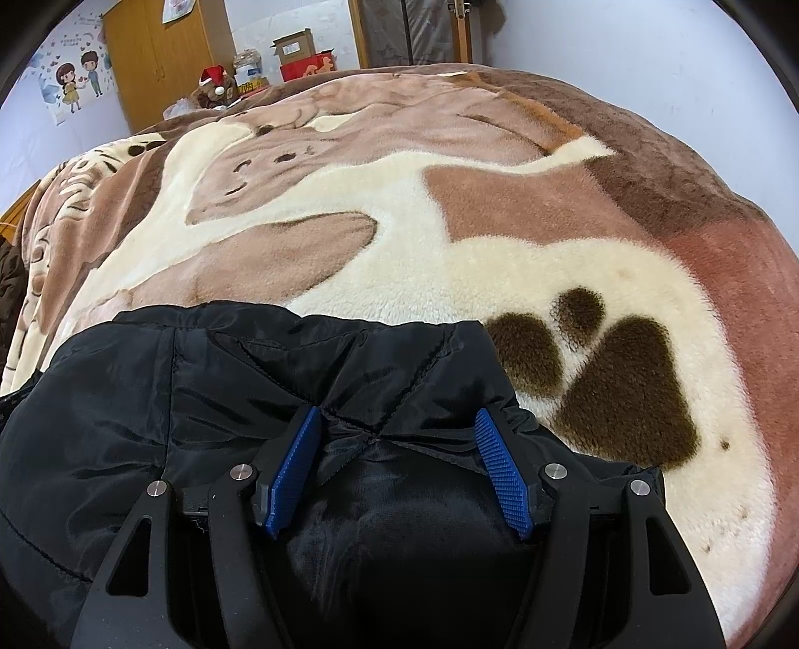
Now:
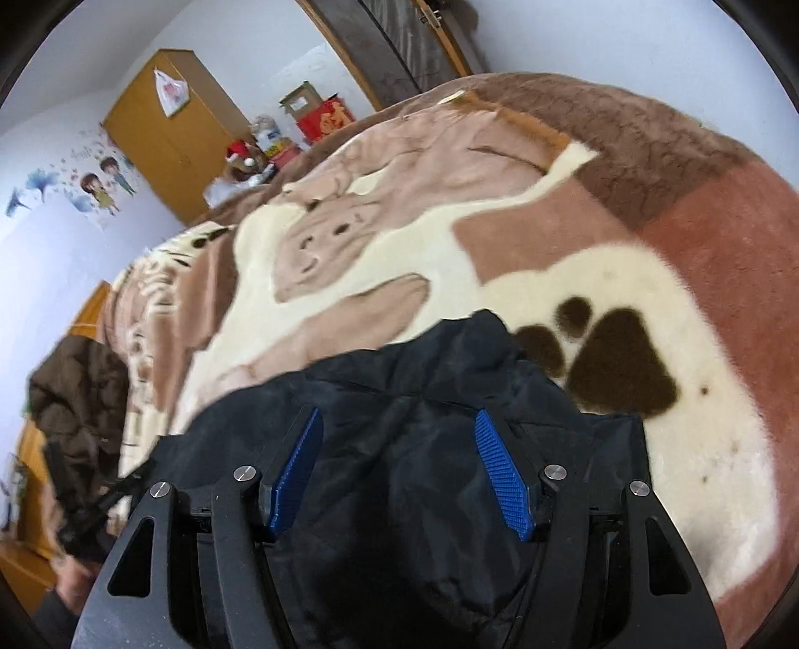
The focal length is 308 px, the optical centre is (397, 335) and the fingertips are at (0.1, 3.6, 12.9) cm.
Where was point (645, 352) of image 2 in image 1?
[666, 383]
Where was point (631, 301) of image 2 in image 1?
[653, 313]
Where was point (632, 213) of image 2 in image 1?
[652, 220]
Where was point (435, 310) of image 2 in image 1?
[380, 258]
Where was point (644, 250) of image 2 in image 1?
[670, 260]
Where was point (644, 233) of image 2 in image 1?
[669, 242]
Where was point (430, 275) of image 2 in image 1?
[380, 217]
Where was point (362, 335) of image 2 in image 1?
[270, 274]
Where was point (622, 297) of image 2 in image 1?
[642, 305]
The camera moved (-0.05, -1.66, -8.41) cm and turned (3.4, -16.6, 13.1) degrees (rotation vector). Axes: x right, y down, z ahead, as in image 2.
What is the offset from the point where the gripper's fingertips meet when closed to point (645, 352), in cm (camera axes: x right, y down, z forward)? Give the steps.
Same point in image 1: (666, 383)
Lens distortion: too large to triangulate
Estimated depth ≈ 14.1 cm
Right of the camera ≈ 15.0 cm
Down from the camera ≈ 1.0 cm
From the fingertips = (right, down, depth) - fingertips = (15.0, 1.0, 14.1) - (0.1, 3.6, 12.9) = (14.9, -2.6, 1.2) cm
Between the fingers? no
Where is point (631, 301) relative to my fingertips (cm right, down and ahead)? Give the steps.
Same point in image 1: (653, 313)
Lens distortion: too large to triangulate
Estimated depth ≈ 16.1 cm
Right of the camera ≈ 15.7 cm
Down from the camera ≈ -2.2 cm
From the fingertips = (right, down, depth) - fingertips = (15.7, -2.2, 16.1) - (0.1, 3.6, 12.9) = (15.6, -5.8, 3.2) cm
Between the fingers? no
